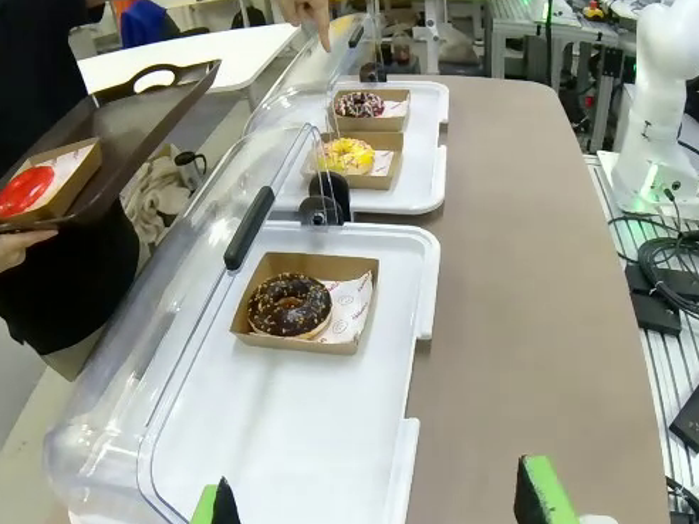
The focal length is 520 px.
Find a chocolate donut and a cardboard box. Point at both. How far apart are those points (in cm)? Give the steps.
Chocolate donut: pixel (293, 304), depth ~ 56.1 cm
Cardboard box: pixel (324, 267), depth ~ 60.7 cm
Offset in the image plane ~ 5.7 cm
Depth offset = 60.7 - 56.1 = 4.6 cm
Straight-line distance = sqrt(offset in the image plane**2 + depth offset**2) = sqrt(5.7**2 + 4.6**2) = 7.3 cm
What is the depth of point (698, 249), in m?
0.782
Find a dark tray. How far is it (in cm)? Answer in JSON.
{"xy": [117, 115], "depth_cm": 65.8}
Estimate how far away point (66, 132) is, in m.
0.645
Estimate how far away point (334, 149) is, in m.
0.770
